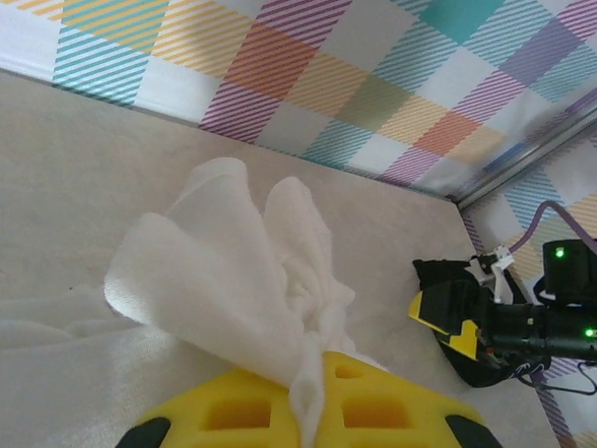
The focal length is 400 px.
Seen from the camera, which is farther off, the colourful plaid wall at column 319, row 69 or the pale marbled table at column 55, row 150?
colourful plaid wall

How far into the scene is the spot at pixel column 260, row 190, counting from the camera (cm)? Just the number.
53.8

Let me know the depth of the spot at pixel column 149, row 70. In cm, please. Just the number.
46.0

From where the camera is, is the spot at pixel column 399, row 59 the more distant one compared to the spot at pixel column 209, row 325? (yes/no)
yes

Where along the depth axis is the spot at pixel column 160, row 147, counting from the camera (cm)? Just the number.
48.3

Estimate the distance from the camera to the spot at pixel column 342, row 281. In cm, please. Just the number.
53.5

